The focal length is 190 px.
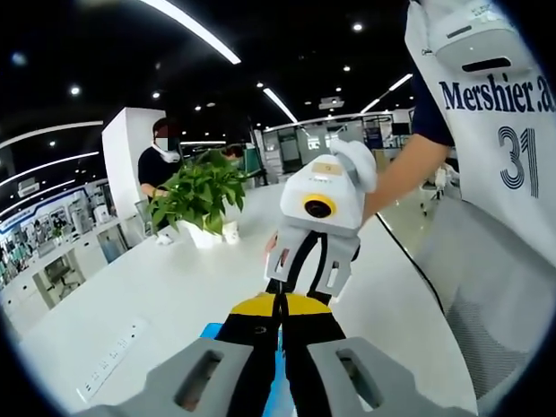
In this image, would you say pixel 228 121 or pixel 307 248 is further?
pixel 228 121

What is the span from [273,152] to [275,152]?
85 mm

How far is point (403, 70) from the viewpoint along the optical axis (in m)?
2.69

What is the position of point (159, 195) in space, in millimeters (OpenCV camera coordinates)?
(-430, -49, 589)

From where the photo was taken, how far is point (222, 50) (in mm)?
1697

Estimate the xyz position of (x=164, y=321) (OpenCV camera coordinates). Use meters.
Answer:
(-0.250, 0.249, 0.307)

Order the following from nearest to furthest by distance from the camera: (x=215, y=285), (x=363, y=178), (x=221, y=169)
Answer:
(x=363, y=178)
(x=215, y=285)
(x=221, y=169)

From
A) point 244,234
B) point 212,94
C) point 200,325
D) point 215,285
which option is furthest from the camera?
point 212,94

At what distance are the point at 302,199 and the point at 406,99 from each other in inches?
252.75

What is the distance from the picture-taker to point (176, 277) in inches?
19.26

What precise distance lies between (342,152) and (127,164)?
3.22 metres

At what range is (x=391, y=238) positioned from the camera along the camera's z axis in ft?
1.53

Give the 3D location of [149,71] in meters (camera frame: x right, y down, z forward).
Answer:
(-1.931, -2.061, 1.762)

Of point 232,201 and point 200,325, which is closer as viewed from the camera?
point 200,325

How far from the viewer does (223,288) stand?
0.42 metres

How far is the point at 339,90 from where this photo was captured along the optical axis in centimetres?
400.6

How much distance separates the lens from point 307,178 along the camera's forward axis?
0.506ft

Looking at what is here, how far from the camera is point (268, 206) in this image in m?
1.08

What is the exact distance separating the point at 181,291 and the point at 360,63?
438.6 centimetres

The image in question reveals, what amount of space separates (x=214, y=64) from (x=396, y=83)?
13.598ft

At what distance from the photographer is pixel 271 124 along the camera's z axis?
506.6 cm

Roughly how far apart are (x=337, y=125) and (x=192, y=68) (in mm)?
4107

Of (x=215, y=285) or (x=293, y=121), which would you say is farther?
(x=293, y=121)
